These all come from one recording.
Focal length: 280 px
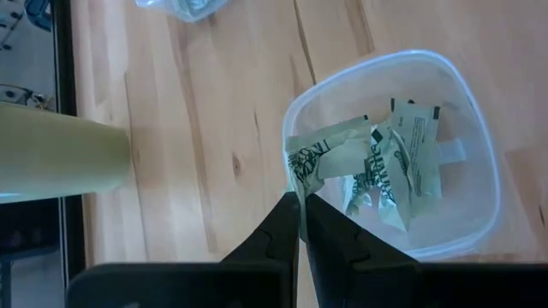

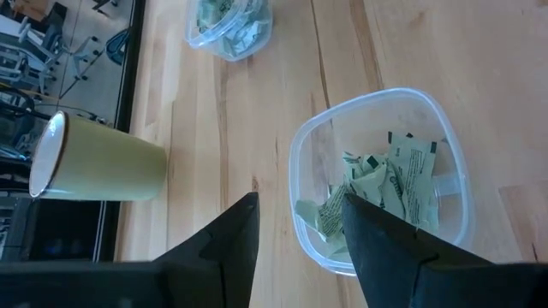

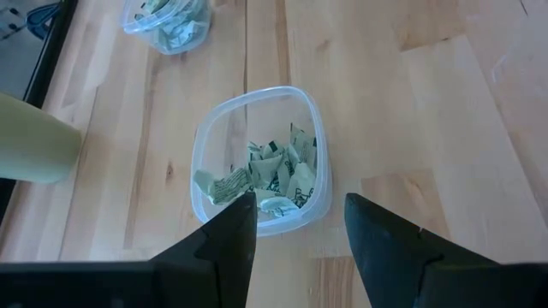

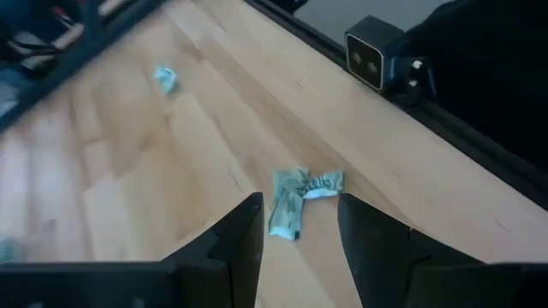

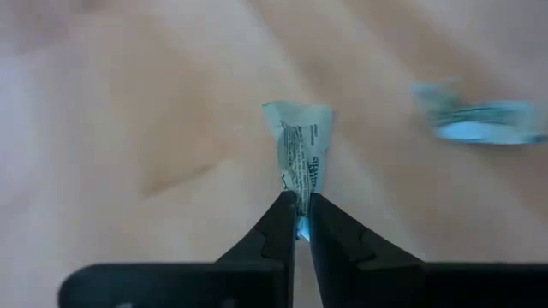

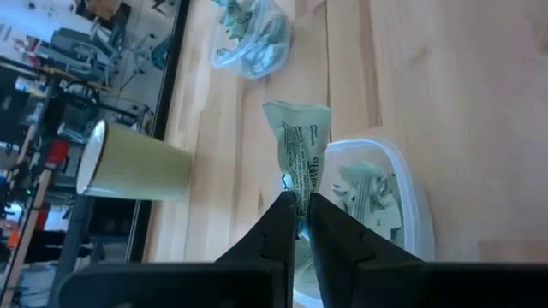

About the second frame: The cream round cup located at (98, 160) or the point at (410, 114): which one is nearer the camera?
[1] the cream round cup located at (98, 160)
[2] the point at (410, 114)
[2] the point at (410, 114)

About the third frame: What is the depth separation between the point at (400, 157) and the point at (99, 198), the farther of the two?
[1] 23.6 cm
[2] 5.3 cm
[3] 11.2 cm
[3] 11.2 cm

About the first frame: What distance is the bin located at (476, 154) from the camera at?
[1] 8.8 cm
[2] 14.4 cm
[2] 14.4 cm

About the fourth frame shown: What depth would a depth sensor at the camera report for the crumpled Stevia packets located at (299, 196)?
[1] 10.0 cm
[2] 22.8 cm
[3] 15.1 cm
[2] 22.8 cm

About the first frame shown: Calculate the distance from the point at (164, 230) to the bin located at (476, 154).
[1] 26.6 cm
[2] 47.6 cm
[1] 26.6 cm

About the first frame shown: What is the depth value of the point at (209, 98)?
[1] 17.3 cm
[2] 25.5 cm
[2] 25.5 cm

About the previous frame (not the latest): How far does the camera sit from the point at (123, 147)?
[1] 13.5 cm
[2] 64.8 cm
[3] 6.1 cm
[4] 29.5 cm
[1] 13.5 cm

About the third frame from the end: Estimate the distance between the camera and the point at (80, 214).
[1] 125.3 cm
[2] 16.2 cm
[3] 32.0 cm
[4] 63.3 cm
[3] 32.0 cm

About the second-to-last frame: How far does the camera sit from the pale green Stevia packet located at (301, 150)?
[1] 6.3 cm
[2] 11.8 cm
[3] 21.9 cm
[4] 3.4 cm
[2] 11.8 cm

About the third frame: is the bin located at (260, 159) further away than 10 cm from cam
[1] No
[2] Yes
[2] Yes

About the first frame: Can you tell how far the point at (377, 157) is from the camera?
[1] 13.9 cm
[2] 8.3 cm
[1] 13.9 cm

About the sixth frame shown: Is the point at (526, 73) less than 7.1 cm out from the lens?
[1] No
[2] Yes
[1] No

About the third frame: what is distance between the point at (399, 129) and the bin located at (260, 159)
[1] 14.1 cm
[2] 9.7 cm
[2] 9.7 cm

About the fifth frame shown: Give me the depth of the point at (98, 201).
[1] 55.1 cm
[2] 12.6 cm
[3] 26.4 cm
[2] 12.6 cm

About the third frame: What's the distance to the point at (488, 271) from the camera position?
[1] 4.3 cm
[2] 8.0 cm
[1] 4.3 cm

